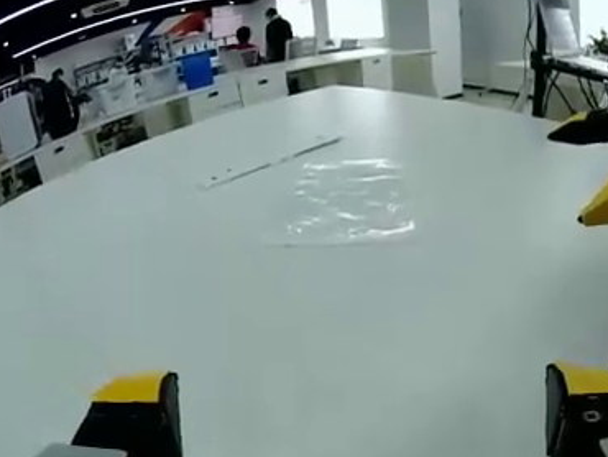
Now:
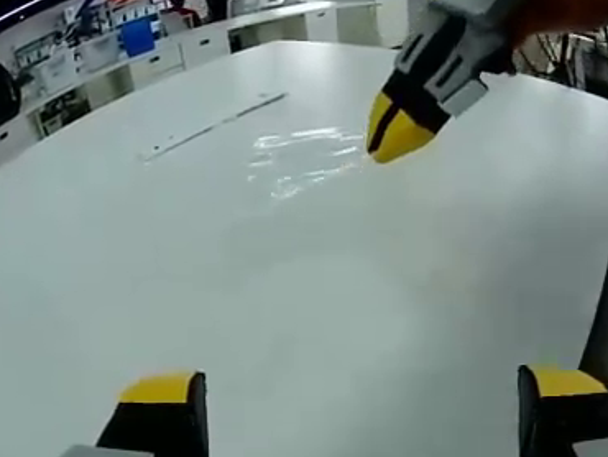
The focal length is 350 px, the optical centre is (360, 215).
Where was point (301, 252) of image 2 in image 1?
[346, 284]
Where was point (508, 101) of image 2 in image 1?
[552, 151]
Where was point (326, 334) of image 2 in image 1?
[361, 358]
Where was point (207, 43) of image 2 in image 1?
[265, 83]
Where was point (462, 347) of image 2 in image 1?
[487, 378]
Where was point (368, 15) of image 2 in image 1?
[423, 63]
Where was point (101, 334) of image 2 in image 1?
[146, 339]
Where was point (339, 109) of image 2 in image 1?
[392, 155]
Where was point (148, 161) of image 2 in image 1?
[205, 191]
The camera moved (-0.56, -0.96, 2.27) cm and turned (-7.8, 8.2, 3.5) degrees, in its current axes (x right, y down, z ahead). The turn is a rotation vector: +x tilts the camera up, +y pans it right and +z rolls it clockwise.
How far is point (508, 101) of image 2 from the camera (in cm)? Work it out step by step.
Match in image 1: (552, 151)
Lens distortion: too large to triangulate
Estimated depth ≈ 58.5 cm
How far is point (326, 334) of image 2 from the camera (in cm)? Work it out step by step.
Match in image 1: (361, 358)
Lens distortion: too large to triangulate
Estimated depth ≈ 23.2 cm
